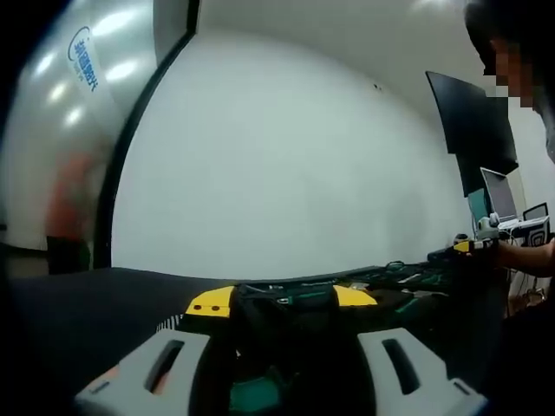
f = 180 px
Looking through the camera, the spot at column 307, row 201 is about 31.4 in away.
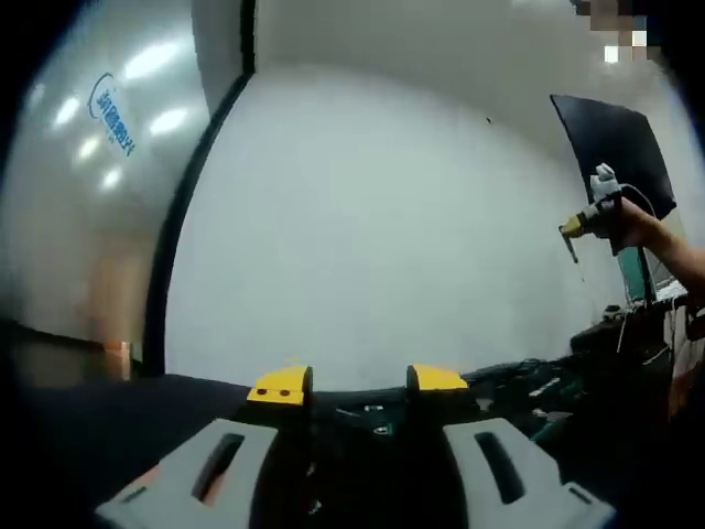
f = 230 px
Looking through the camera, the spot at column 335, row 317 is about 26.6 in away.
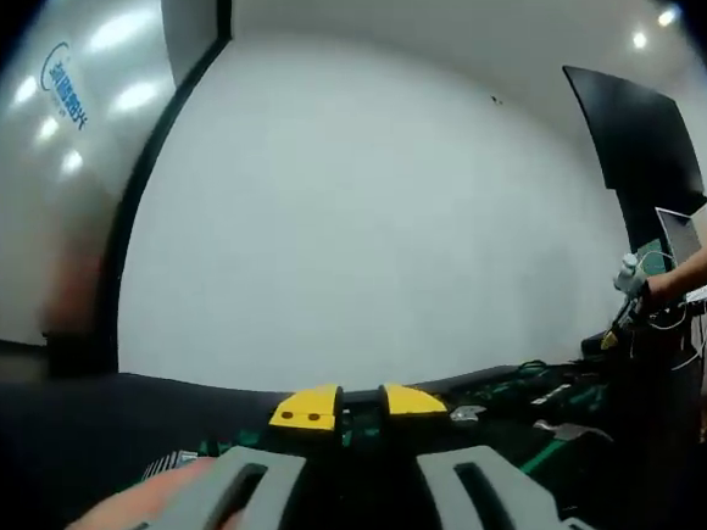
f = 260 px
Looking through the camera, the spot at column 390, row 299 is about 28.2 in away.
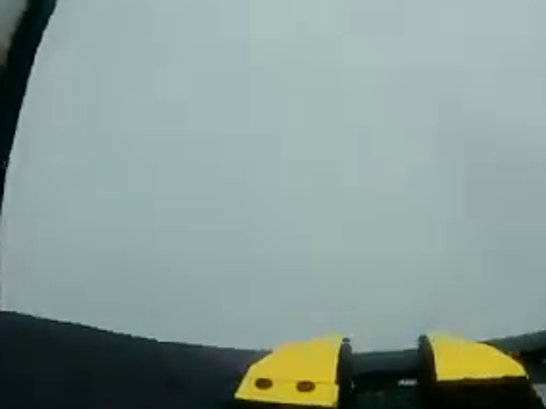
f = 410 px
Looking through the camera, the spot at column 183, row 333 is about 25.0 in away.
